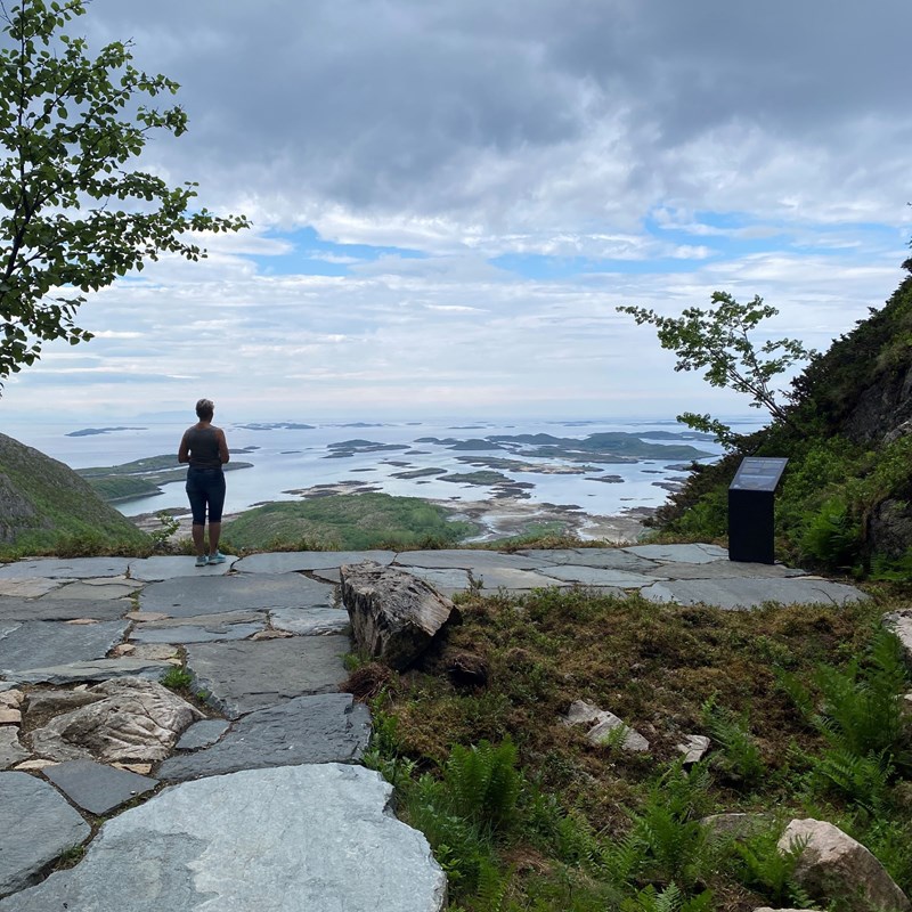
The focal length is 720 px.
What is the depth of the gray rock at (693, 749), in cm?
423.0
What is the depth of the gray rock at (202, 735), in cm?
376.3
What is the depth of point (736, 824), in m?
3.363
